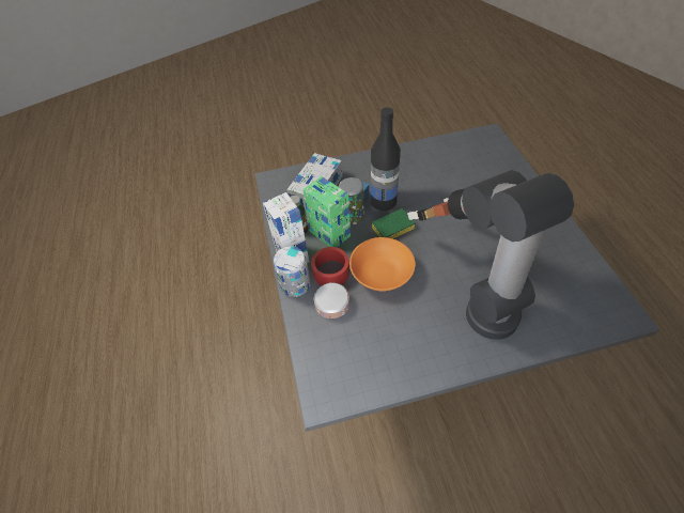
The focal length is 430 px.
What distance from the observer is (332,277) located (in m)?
1.048

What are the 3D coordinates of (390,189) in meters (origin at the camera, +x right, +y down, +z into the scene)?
(0.132, -0.181, 1.172)

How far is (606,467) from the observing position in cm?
141.0

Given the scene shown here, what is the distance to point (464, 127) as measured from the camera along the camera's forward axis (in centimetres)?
249.9

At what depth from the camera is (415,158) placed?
1361mm

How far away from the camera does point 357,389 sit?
3.040 feet

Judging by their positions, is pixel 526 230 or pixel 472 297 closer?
pixel 526 230

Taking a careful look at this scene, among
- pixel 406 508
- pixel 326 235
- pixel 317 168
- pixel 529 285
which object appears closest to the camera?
pixel 529 285

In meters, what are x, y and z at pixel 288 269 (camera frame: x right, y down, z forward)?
(-0.123, 0.030, 0.984)

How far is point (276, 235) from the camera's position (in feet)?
3.405

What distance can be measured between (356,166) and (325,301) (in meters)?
0.520

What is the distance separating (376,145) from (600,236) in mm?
1426

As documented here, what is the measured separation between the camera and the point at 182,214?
2.194 meters

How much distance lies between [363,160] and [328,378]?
0.717 meters

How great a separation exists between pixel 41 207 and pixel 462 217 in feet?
7.478

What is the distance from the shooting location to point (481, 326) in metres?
0.964

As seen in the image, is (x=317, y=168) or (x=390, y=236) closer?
(x=390, y=236)

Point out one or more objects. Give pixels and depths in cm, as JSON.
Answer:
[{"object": "box", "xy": [285, 223], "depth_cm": 98.5}, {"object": "can", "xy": [354, 198], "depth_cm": 112.2}, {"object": "jar", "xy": [292, 271], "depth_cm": 99.0}]
